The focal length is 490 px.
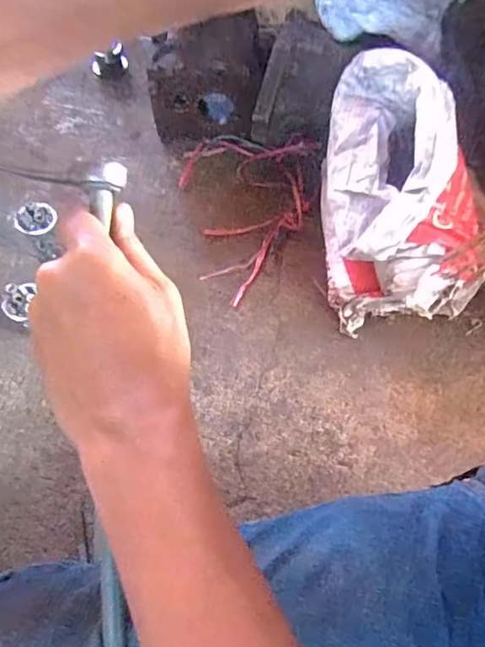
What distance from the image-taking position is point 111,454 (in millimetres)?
202

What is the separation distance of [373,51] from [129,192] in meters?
0.518

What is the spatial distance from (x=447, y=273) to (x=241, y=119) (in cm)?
55.0

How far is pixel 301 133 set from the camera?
1063 mm

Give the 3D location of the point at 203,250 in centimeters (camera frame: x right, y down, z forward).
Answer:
(-7.8, -13.8, 97.8)

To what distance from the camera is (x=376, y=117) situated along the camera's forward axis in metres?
0.852

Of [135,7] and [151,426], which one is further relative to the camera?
[135,7]

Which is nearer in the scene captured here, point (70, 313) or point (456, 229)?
point (70, 313)

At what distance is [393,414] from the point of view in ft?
2.584

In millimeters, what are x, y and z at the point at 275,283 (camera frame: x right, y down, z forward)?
(59, -69, 925)

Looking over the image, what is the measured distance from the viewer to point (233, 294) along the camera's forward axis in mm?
912

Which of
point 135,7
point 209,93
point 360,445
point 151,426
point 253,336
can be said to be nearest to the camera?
point 151,426

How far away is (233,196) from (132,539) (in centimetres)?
92.5

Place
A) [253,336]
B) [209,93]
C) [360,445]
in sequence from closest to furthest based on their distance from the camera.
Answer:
1. [360,445]
2. [253,336]
3. [209,93]

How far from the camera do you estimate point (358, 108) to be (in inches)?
34.50

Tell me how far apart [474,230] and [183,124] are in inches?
24.70

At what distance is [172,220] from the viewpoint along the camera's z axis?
1.020m

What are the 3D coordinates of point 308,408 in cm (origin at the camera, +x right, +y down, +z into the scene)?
(10.6, 14.0, 79.4)

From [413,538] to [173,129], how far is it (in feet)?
3.222

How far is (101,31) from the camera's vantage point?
29.5 cm

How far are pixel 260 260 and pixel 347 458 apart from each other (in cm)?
40.1

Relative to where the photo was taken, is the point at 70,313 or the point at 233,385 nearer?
the point at 70,313

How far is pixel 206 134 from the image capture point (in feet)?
3.630
